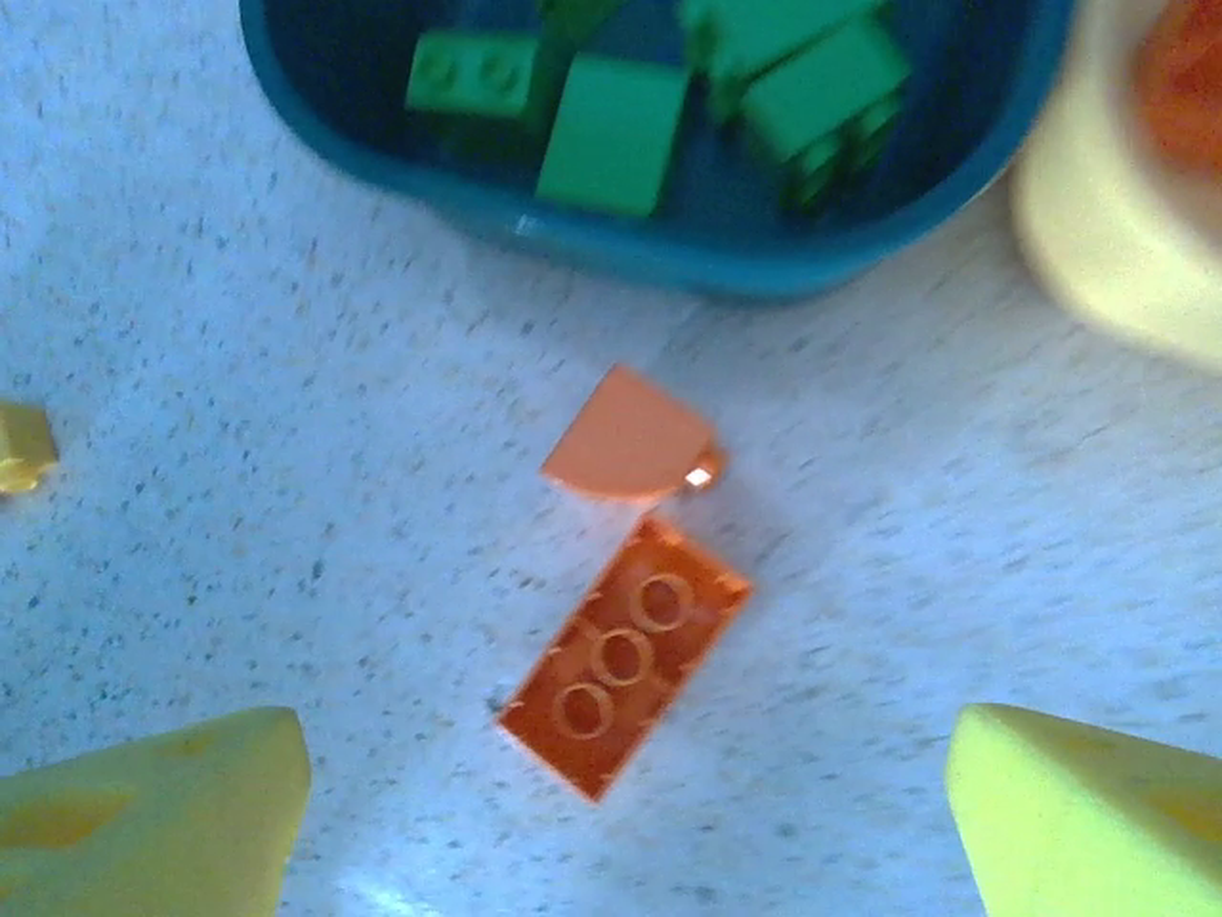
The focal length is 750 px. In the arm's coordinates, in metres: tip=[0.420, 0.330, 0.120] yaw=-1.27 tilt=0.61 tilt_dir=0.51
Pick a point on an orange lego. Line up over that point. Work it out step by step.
Orange lego: pixel (663, 600)
Spot straight below the gripper: (675, 660)
Offset right in the picture ≈ -0.002 m
Offset up in the picture ≈ 0.013 m
Picture right, in the arm's axes = (cos(yaw), sin(yaw)) = (cos(-1.27), sin(-1.27)) = (0.296, -0.955)
Picture up, in the arm's axes = (-sin(yaw), cos(yaw)) = (0.955, 0.296)
Move = offset right × picture right + offset up × picture up = -0.002 × (0.296, -0.955) + 0.013 × (0.955, 0.296) = (0.012, 0.006) m
Goal = tip + move = (0.420, 0.330) + (0.012, 0.006) = (0.432, 0.336) m
Length of the move = √(0.012² + 0.006²) = 0.013 m
Lined up before the move (within 0.02 m)? 0.013 < 0.02, so yes
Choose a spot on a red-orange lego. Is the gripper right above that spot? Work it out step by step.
Red-orange lego: pixel (1180, 52)
Spot straight below the gripper: (675, 660)
Offset right in the picture ≈ 0.117 m
Offset up in the picture ≈ 0.133 m
Picture right, in the arm's axes = (cos(yaw), sin(yaw)) = (cos(-1.27), sin(-1.27)) = (0.296, -0.955)
Picture up, in the arm's axes = (-sin(yaw), cos(yaw)) = (0.955, 0.296)
Move = offset right × picture right + offset up × picture up = 0.117 × (0.296, -0.955) + 0.133 × (0.955, 0.296) = (0.162, -0.072) m
Goal = tip + move = (0.420, 0.330) + (0.162, -0.072) = (0.582, 0.258) m
Length of the move = √(0.162² + (-0.072)²) = 0.177 m
Lined up (within 0.02 m)? 0.177 ≥ 0.02, so no
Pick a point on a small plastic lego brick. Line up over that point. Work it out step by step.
Small plastic lego brick: pixel (27, 444)
Spot straight below the gripper: (675, 660)
Offset right in the picture ≈ -0.194 m
Offset up in the picture ≈ 0.060 m
Picture right, in the arm's axes = (cos(yaw), sin(yaw)) = (cos(-1.27), sin(-1.27)) = (0.296, -0.955)
Picture up, in the arm's axes = (-sin(yaw), cos(yaw)) = (0.955, 0.296)
Move = offset right × picture right + offset up × picture up = -0.194 × (0.296, -0.955) + 0.060 × (0.955, 0.296) = (0.000, 0.203) m
Goal = tip + move = (0.420, 0.330) + (0.000, 0.203) = (0.420, 0.533) m
Length of the move = √(0.000² + 0.203²) = 0.203 m
Lined up before the move (within 0.02 m)? 0.203 ≥ 0.02, so no
